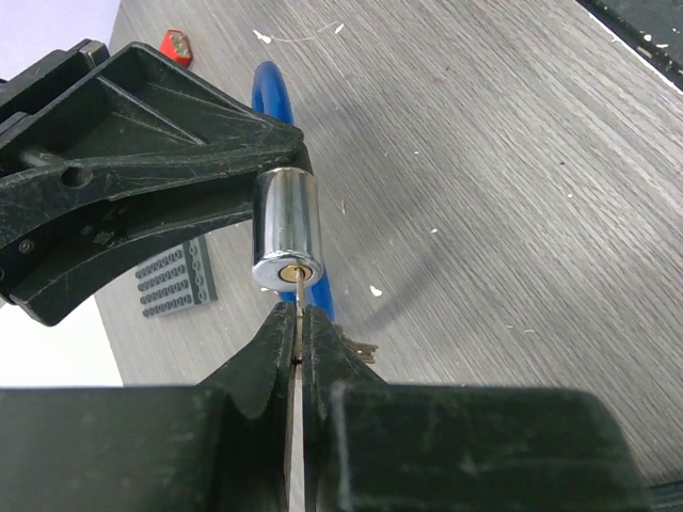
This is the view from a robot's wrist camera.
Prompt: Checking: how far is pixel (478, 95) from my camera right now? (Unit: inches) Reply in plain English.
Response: It's 10.2 inches away.

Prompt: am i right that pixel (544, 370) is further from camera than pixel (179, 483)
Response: yep

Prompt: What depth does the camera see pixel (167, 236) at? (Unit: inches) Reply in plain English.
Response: The depth is 7.3 inches.

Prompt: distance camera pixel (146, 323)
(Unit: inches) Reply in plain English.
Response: I'd say 23.6 inches.

